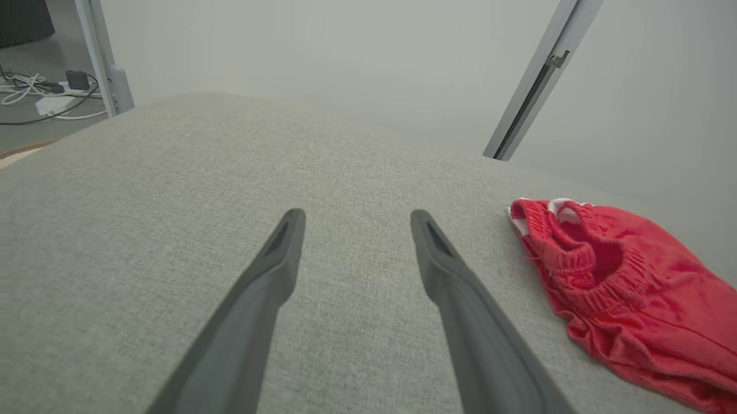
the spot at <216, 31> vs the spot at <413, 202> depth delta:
36.2 cm.
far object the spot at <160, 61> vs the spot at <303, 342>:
The spot at <160, 61>.
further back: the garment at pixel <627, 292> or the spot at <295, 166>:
The spot at <295, 166>.
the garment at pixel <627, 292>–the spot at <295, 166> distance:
26.8 cm.
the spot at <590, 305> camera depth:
16.8 cm.
